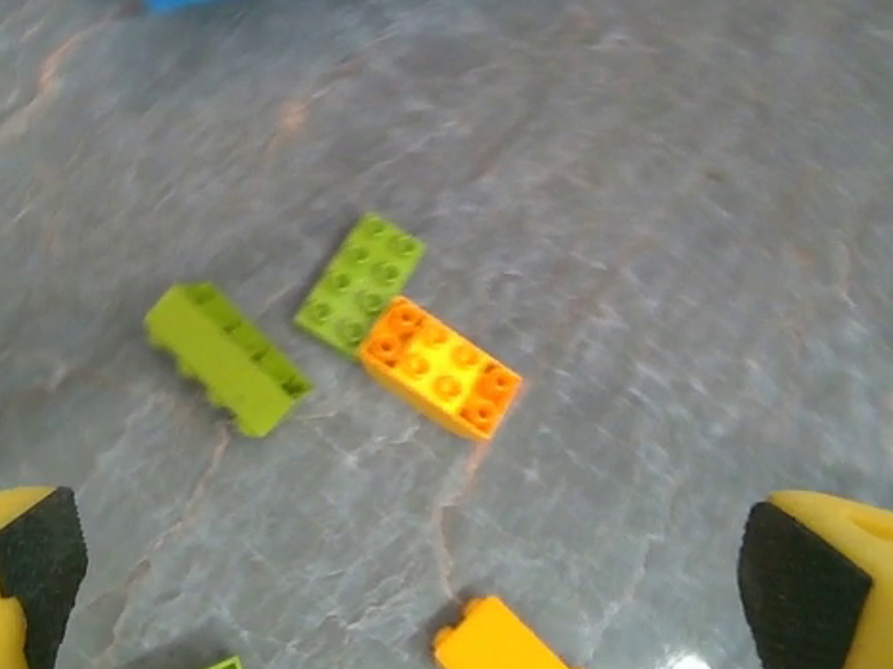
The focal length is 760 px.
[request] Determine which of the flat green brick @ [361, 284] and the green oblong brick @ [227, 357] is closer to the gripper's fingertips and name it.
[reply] green oblong brick
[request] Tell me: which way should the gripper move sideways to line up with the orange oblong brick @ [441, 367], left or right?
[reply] right
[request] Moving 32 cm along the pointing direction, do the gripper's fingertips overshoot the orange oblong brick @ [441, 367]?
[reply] yes
